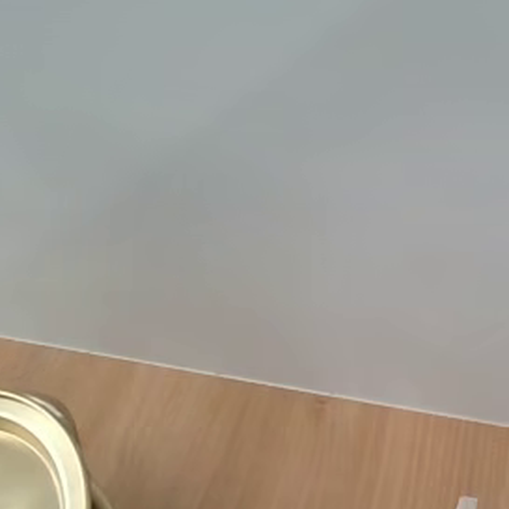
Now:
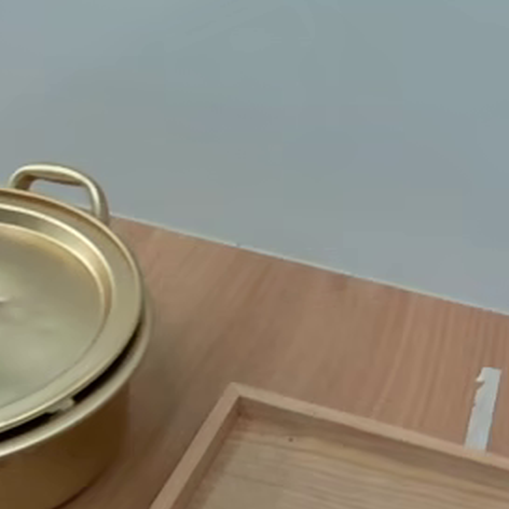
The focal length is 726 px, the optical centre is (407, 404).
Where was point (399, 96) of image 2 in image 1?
[341, 260]
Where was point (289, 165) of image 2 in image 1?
[249, 313]
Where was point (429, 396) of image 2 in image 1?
out of view
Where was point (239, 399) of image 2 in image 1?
out of view
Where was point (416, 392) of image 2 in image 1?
out of view
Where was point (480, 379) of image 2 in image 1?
out of view
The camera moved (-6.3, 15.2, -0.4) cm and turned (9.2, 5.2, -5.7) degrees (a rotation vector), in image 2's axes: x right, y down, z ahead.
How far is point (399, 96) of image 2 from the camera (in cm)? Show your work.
In image 1: (341, 260)
Lens distortion: small
Without the rotation = (341, 260) rotated by (-9.2, -5.2, 5.7) degrees = (285, 368)
Parallax in y = 368 − 96 = 272 px
Pixels from centre = 368 − 404 = -36 px
Depth = (focal length × move down − pixels from centre × move ahead) / parallax = (726 × 15.2 − (-36) × (-0.4)) / 272 = (11035.2 − 14.4) / 272 = 11020.8 / 272 = 40.5 cm
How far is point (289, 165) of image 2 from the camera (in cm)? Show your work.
In image 1: (249, 313)
Lens distortion: small
Without the rotation = (249, 313) rotated by (-9.2, -5.2, 5.7) degrees = (184, 410)
Parallax in y = 410 − 165 = 245 px
Pixels from centre = 410 − 404 = 6 px
Depth = (focal length × move down − pixels from centre × move ahead) / parallax = (726 × 15.2 − 6 × (-0.4)) / 245 = (11035.2 − (-2.4)) / 245 = 11037.6 / 245 = 45.1 cm
